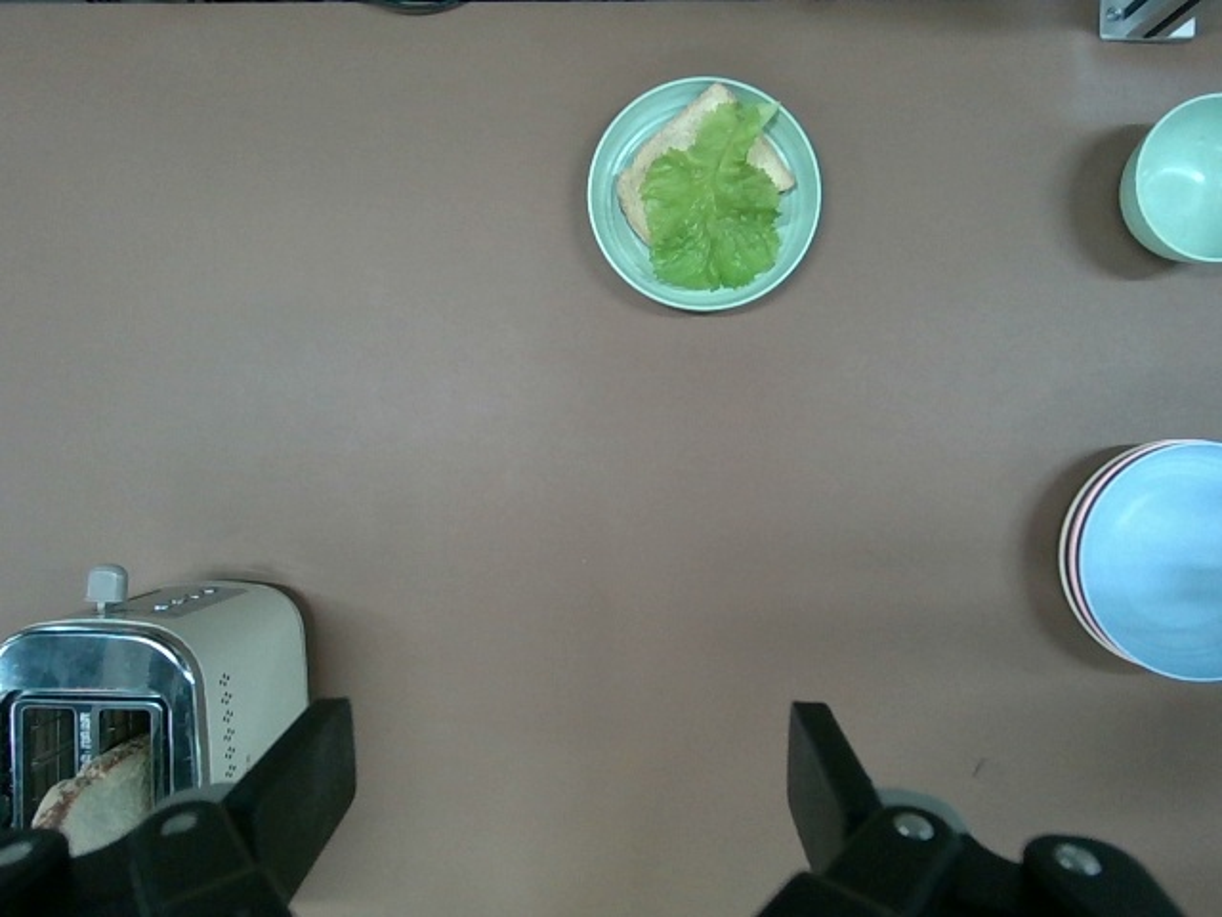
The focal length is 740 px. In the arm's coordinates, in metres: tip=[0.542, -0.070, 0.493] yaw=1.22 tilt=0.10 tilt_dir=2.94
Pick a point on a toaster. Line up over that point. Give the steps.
Toaster: at (210, 660)
Where the gripper would land: (615, 543)
Gap right in the picture ~ -0.283 m
Gap up in the picture ~ -0.063 m
Picture right, in the arm's axes = (cos(yaw), sin(yaw)) = (cos(1.22), sin(1.22)) = (0.344, 0.939)
Picture up, in the arm's axes = (-sin(yaw), cos(yaw)) = (-0.939, 0.344)
Move = gap right * picture right + gap up * picture up = -0.283 * (0.344, 0.939) + (-0.063) * (-0.939, 0.344) = (-0.038, -0.287) m
Target = tip + move = (0.542, -0.070) + (-0.038, -0.287) = (0.504, -0.357) m
Length of the move = sqrt((-0.038)**2 + (-0.287)**2) = 0.290 m
Lined up already (within 0.02 m)? 0.290 >= 0.02, so no
